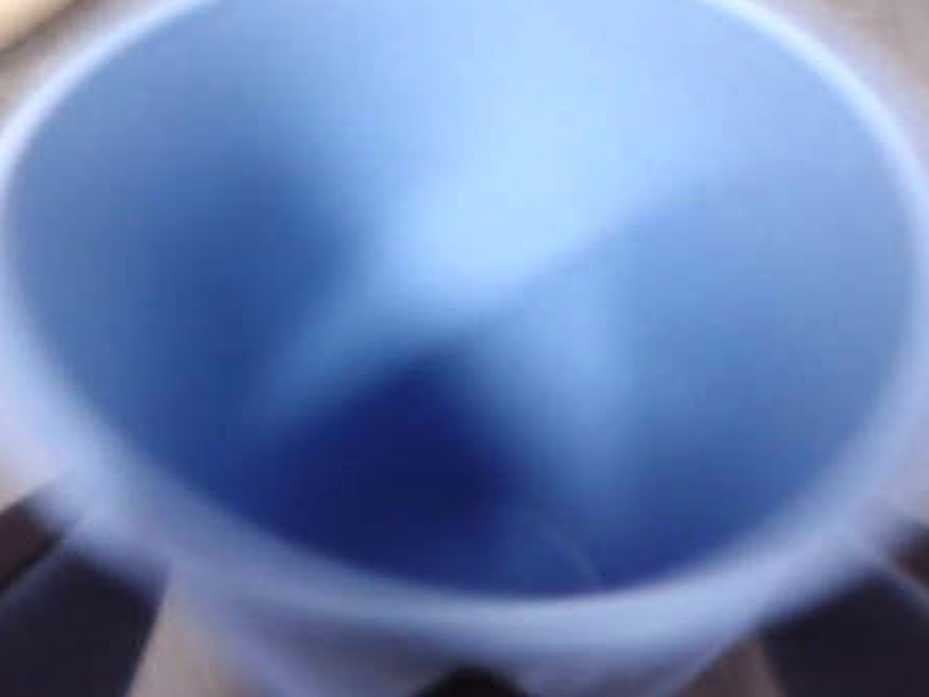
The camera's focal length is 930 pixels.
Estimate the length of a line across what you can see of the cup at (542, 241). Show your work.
Real size ≈ 7.2 cm
Edge pixels: (181, 591), (780, 11)
Size in the image = √((780 - 181)² + (591 - 11)²) = 834 px
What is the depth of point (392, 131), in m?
0.114
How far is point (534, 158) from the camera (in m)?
0.114
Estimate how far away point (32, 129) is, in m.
0.086
